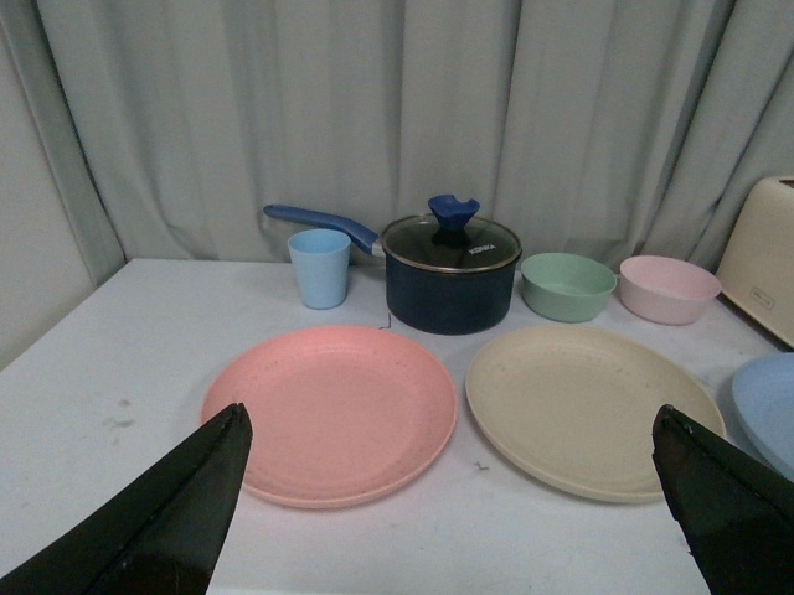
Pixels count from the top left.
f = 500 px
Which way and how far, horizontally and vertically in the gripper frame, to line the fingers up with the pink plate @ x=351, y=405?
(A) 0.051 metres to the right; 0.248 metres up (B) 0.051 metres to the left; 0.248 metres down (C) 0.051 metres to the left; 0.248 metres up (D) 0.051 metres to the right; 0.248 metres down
B
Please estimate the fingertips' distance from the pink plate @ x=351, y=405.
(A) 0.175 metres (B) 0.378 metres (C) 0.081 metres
B
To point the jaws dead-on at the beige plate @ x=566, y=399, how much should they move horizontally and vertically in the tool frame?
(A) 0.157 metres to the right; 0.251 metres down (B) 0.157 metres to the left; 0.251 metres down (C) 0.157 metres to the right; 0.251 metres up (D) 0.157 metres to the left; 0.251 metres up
A
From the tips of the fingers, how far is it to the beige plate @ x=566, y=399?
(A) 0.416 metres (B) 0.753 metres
A
